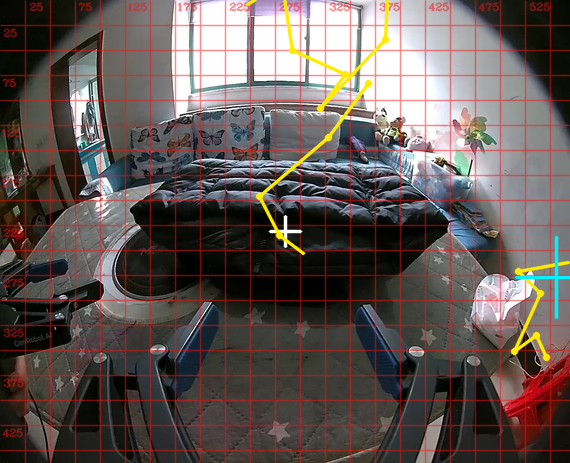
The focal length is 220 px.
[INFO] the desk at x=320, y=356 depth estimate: 18.1 centimeters.
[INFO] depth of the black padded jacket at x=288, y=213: 20.3 centimeters.
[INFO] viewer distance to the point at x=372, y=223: 18.9 centimeters.
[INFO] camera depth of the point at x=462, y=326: 18.6 centimeters.
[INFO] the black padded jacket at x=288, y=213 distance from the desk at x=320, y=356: 13.6 centimeters.
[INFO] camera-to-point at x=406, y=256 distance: 18.1 centimeters.
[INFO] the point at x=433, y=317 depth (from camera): 20.3 centimeters.
